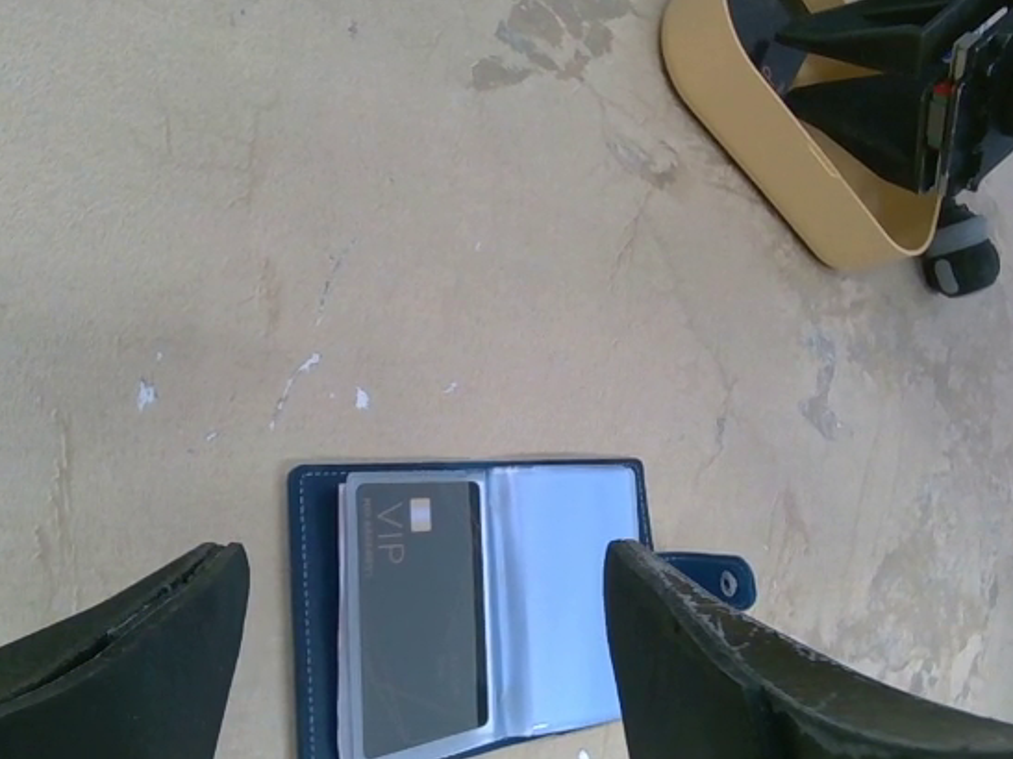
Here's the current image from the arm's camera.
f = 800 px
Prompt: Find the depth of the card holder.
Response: ~245 millimeters

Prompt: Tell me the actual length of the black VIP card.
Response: ~86 millimeters

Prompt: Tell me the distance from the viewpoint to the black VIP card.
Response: ~262 millimeters

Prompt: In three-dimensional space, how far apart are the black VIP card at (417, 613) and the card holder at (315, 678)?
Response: ~38 millimeters

